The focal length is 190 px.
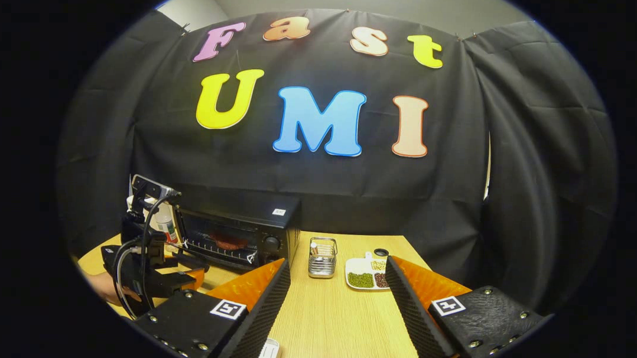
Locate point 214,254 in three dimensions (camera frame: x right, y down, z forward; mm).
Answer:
(-274, 219, 403)

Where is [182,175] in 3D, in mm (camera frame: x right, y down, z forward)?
(-649, -21, 736)

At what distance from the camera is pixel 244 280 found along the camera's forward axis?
0.10 metres

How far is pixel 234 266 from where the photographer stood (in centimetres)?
39.1

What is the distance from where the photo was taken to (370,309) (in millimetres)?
305

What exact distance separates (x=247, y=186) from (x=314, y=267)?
45.2 centimetres

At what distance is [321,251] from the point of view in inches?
18.78

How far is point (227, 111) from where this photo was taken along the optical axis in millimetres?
689

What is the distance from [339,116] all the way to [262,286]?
68.3cm

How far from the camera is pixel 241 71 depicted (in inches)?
26.20

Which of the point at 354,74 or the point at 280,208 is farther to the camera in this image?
the point at 354,74

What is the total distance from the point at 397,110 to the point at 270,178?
58.7cm

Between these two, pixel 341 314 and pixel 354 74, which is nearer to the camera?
pixel 341 314

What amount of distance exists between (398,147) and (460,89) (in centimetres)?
51.1

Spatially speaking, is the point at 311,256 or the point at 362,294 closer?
the point at 362,294

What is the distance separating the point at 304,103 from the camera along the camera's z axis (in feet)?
2.22

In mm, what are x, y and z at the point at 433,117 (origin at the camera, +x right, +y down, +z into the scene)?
(479, -303, 657)

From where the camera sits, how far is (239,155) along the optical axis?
71.3 cm

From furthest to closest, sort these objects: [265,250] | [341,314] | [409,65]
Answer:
[409,65], [265,250], [341,314]

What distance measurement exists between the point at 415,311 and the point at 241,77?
0.92m

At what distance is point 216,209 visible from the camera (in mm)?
419

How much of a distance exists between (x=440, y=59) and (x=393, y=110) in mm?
488

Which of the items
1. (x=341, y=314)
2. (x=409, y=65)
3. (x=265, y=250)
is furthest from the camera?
(x=409, y=65)
